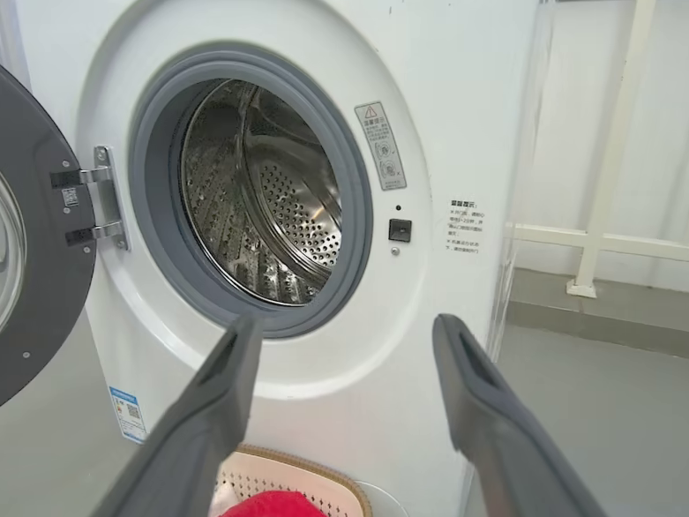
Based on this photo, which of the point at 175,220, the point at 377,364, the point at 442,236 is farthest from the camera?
the point at 175,220

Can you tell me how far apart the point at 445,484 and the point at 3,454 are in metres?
0.748

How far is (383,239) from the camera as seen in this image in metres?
0.422

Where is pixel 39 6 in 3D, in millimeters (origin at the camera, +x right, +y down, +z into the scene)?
(-353, -291, 471)

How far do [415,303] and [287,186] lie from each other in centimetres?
46.9

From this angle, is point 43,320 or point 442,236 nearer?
point 442,236

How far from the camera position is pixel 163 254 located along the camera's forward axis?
55.1cm

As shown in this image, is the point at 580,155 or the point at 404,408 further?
the point at 580,155

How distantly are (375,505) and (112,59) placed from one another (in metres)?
0.605

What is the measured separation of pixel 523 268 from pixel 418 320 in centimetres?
88.5

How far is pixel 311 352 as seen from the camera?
1.669ft

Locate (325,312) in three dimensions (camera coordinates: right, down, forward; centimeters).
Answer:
(-2.3, 6.0, 47.6)

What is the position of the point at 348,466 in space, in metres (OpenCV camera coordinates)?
(0.003, 0.251, 0.524)

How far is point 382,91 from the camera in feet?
1.210

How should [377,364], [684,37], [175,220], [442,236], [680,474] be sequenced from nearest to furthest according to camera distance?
[442,236] → [377,364] → [175,220] → [680,474] → [684,37]

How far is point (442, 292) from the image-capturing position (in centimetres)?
39.6

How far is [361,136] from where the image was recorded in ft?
1.291

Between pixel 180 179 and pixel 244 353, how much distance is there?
1.817 ft

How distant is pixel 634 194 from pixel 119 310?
1.136 meters

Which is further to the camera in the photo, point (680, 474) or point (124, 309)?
point (680, 474)

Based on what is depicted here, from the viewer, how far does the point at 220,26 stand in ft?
1.322

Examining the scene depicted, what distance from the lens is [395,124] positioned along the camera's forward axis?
1.234 feet

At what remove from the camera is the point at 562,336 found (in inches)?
41.99
